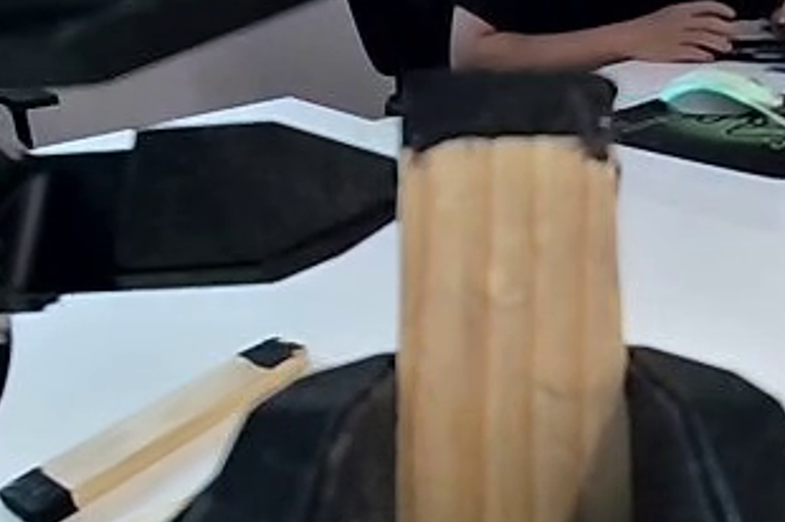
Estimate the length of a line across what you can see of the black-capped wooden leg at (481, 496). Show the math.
Actual span ≈ 2.6 cm
Edge pixels: (398, 496), (629, 496)
Span in the image = 629 − 398 = 231 px
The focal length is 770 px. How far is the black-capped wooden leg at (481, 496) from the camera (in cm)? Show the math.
Depth = focal length × actual span ÷ span in the image = 770 × 2.6 ÷ 231 = 8.7 cm
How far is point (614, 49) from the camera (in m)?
0.98
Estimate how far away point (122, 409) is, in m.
0.35
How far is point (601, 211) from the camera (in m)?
0.10
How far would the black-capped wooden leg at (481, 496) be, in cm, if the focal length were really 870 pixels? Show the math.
Depth = focal length × actual span ÷ span in the image = 870 × 2.6 ÷ 231 = 9.8 cm
